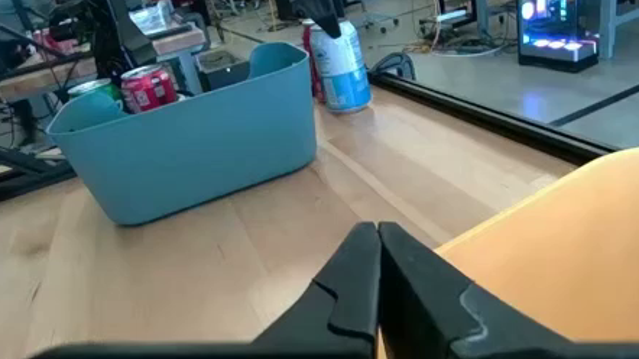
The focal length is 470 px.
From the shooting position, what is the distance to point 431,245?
0.372 m

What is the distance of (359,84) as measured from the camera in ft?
2.149

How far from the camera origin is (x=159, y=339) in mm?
349

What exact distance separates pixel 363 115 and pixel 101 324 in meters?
0.412

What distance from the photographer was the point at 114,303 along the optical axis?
0.398 meters

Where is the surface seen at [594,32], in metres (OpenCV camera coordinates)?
(2.083, -1.108, 3.400)

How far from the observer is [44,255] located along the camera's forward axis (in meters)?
0.500

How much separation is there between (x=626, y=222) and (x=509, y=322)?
0.174m

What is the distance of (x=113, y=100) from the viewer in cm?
63.9

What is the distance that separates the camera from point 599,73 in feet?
10.079

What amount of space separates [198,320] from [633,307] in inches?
11.08

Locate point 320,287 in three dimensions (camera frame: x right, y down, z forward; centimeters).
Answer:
(0.0, 1.7, 7.3)

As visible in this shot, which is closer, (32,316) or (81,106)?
(32,316)

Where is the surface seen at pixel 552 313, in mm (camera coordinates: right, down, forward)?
(101, 58, 199)

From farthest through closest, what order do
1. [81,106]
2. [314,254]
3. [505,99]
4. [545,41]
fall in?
1. [545,41]
2. [505,99]
3. [81,106]
4. [314,254]

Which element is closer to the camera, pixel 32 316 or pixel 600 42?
pixel 32 316

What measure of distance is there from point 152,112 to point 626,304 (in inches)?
15.66

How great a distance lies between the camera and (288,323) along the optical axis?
0.064 metres

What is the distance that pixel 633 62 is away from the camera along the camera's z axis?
3.104 m

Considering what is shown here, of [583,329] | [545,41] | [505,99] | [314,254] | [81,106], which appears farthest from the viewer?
[545,41]

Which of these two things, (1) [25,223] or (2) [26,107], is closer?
(1) [25,223]

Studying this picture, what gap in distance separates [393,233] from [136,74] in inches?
22.57
